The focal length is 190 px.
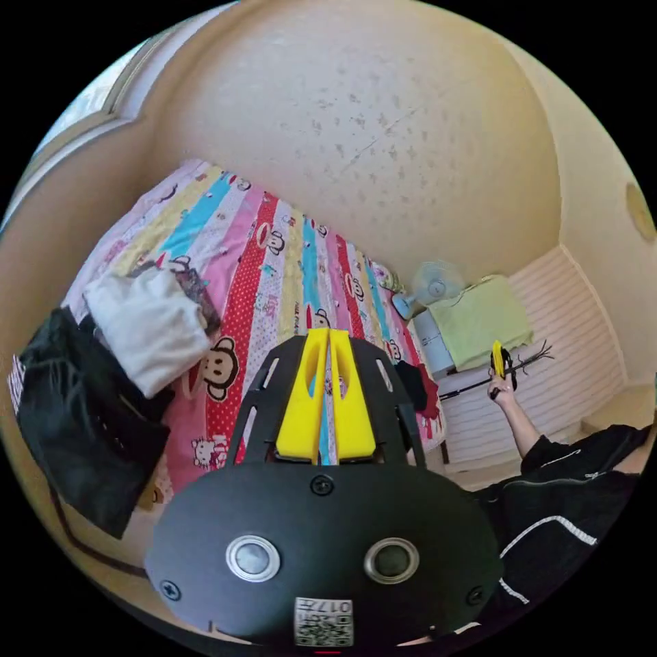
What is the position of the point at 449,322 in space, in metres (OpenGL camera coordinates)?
(1.675, 0.177, -2.410)

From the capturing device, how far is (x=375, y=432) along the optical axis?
0.067 meters

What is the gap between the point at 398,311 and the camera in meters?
1.783

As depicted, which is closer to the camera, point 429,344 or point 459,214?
point 459,214

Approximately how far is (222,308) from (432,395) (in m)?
1.514

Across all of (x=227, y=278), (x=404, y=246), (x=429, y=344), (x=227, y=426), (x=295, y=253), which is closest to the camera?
(x=227, y=426)

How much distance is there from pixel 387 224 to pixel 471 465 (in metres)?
3.511

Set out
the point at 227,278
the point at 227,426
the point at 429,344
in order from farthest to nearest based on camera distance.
1. the point at 429,344
2. the point at 227,278
3. the point at 227,426

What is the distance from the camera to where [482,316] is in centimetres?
213.3

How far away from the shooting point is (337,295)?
1240 mm

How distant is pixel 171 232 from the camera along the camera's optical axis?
60.2cm

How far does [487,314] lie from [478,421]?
5.411 feet

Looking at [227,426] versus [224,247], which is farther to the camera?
[224,247]

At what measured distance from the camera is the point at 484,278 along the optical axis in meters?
2.213

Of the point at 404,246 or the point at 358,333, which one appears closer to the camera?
the point at 358,333

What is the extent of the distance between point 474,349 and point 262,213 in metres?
2.769

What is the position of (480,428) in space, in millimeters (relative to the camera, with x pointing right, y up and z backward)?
(2328, -1442, -2264)

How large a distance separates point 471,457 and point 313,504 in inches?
141.83

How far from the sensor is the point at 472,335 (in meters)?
2.192

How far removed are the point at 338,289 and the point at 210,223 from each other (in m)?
0.871

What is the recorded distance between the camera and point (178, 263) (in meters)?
0.595

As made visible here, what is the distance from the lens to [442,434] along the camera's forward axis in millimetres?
1382

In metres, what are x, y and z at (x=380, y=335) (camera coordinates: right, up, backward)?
(0.363, -0.002, -1.386)
